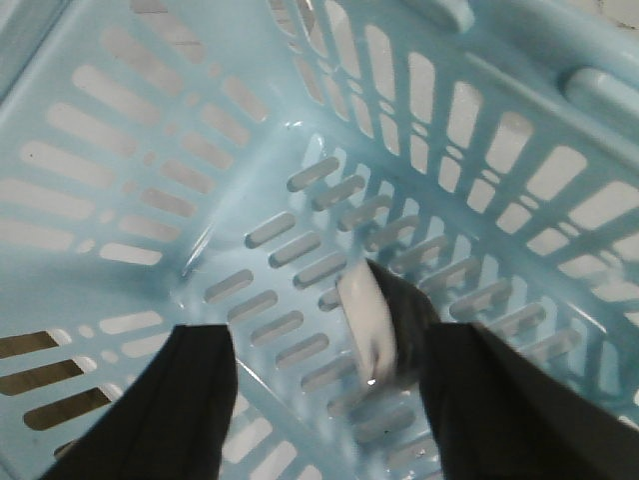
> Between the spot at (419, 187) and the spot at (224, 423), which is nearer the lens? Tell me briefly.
the spot at (224, 423)
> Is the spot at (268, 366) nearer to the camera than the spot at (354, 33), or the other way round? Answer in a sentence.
The spot at (354, 33) sits closer.
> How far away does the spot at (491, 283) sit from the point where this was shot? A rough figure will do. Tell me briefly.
29 centimeters.
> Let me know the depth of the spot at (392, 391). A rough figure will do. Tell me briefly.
Depth: 29 centimeters.
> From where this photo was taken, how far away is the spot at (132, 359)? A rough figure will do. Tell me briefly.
28 centimeters.
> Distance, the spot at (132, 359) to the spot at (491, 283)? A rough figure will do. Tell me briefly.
About 21 centimeters.
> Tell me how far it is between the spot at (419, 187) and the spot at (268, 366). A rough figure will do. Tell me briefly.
~15 centimeters
